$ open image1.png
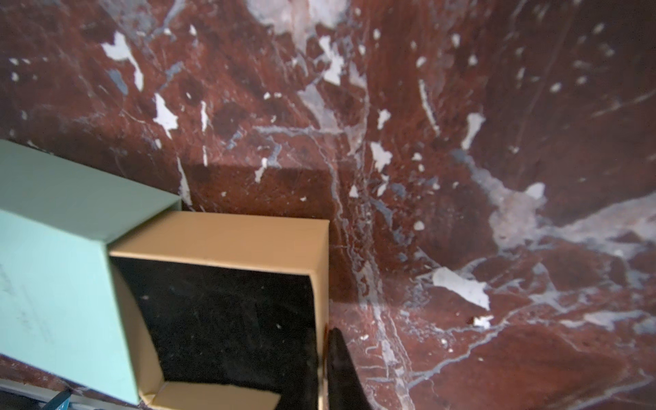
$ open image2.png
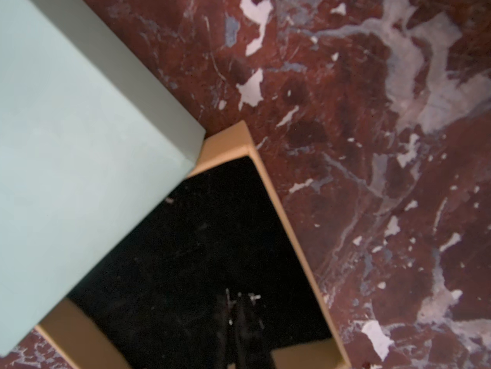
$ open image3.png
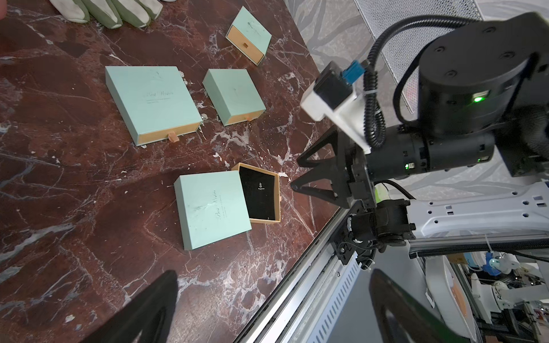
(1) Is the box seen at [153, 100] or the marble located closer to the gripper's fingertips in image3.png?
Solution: marble
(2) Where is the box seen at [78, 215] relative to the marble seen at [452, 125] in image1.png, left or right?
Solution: left
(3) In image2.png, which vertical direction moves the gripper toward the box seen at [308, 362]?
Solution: down
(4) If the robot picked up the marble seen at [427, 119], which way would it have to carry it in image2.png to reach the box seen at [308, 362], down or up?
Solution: down
